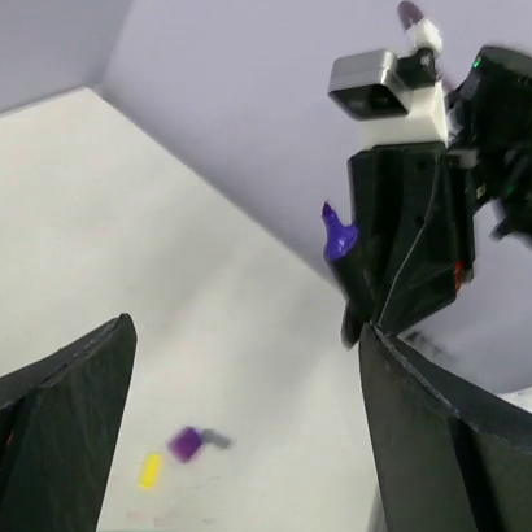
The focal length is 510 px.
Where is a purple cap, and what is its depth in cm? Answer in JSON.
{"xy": [186, 443], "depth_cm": 52.8}
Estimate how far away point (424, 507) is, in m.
0.09
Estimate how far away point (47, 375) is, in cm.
9.7
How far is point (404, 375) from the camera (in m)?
0.10
